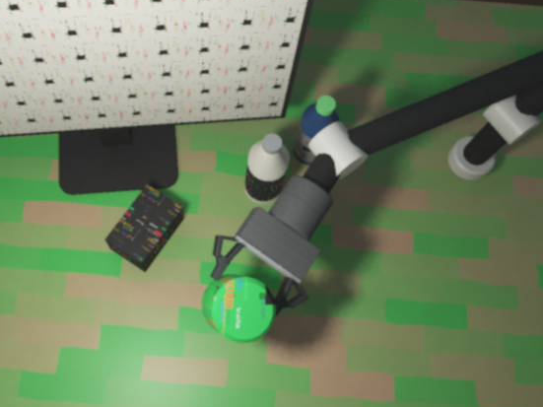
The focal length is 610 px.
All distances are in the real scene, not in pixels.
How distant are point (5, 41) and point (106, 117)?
247 mm

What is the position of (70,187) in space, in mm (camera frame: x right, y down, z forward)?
(-367, -29, 1090)

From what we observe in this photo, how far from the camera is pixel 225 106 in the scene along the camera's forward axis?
1.02 m

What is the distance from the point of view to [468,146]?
3.725 feet

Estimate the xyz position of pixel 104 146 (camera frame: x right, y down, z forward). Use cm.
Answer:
(-31.2, -10.7, 112.4)

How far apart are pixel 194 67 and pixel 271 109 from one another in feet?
0.64

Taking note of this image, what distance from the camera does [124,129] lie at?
107.1 centimetres

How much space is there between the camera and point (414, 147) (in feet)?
3.91

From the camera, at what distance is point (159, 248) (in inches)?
41.51

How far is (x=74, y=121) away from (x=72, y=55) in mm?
196

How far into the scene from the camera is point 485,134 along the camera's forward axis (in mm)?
1068

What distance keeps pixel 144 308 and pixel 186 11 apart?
1.700ft

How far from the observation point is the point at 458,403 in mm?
1040

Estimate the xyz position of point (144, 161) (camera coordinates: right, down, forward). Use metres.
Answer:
(-0.236, -0.079, 1.121)

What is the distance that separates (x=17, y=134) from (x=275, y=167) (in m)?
0.45

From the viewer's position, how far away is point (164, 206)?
3.409ft

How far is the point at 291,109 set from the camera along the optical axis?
119.6 cm
